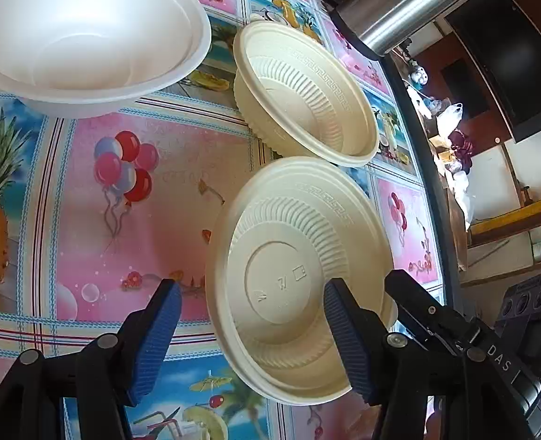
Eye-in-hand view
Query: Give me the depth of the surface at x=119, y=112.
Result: 0.155 meters.
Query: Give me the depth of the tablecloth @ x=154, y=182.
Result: 0.159 meters.
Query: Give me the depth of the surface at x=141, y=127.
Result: 0.163 meters.
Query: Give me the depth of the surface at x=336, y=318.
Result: 0.104 meters.
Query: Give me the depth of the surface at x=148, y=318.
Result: 0.086 meters.
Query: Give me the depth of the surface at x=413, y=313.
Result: 0.167 meters.
